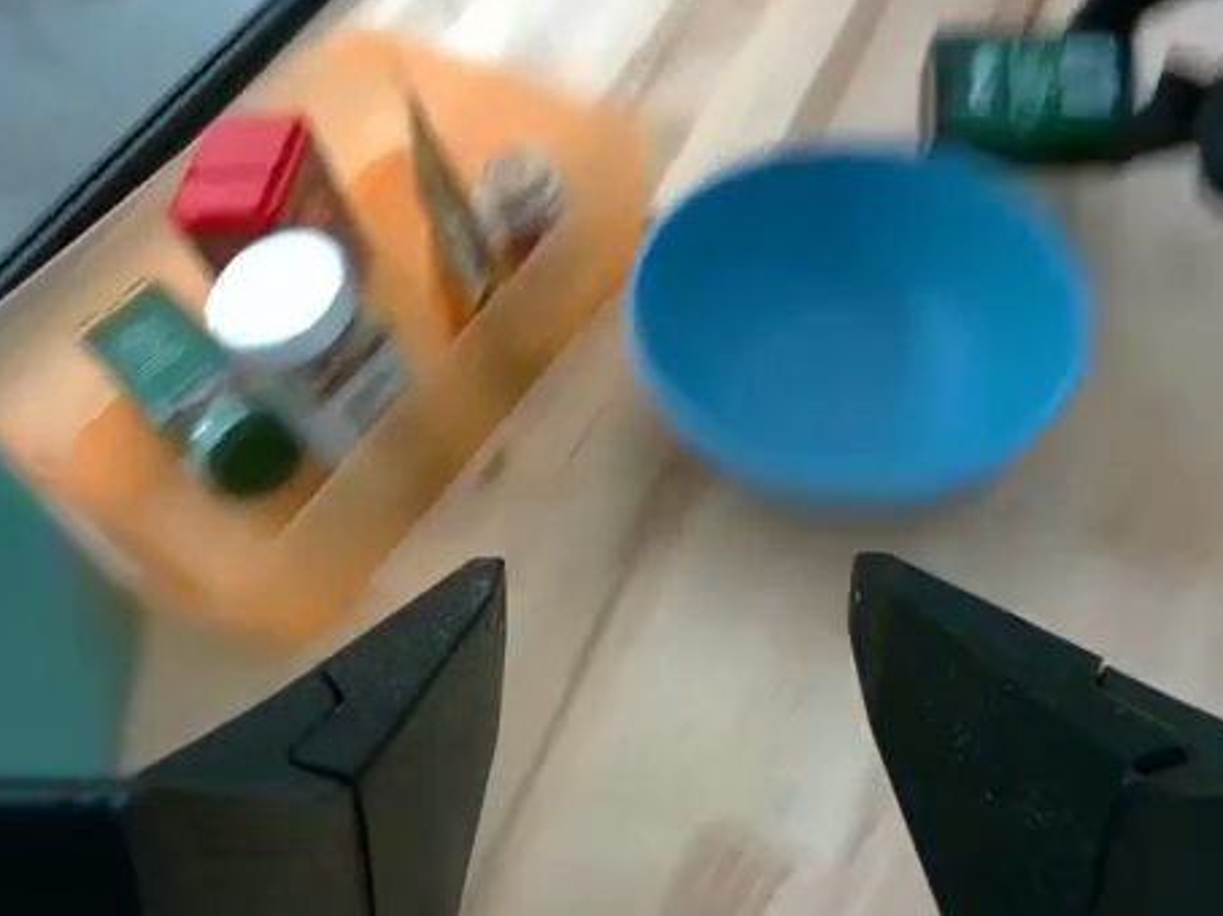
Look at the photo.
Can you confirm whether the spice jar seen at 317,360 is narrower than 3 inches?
yes

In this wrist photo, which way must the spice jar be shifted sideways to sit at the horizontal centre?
right

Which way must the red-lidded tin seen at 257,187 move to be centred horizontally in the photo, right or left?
right

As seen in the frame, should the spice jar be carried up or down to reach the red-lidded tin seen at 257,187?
up

